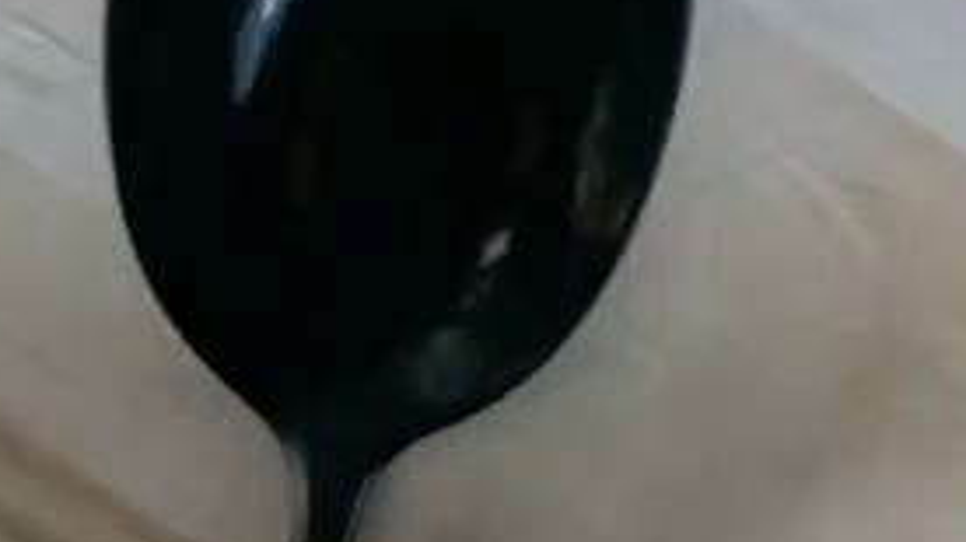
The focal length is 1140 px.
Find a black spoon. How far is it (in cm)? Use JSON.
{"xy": [393, 124], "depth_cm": 9.3}
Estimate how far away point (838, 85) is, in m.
0.101
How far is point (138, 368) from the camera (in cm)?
10.4
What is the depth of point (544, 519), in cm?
10.9
